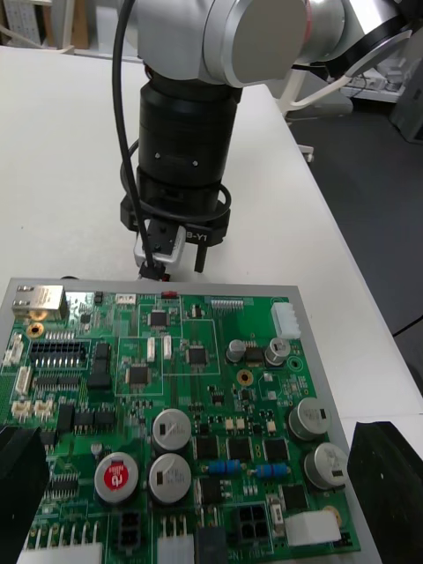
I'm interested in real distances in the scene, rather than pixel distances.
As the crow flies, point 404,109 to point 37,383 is 3472 mm.
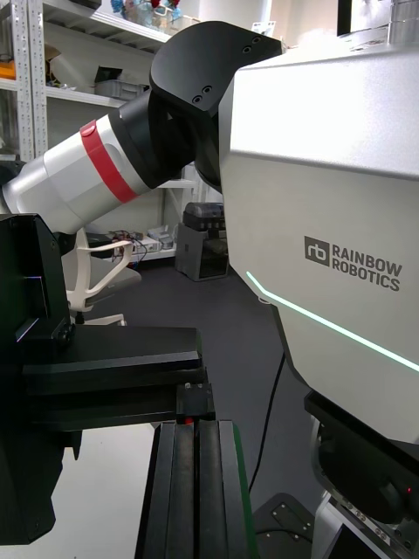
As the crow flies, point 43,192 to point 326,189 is 286 mm.
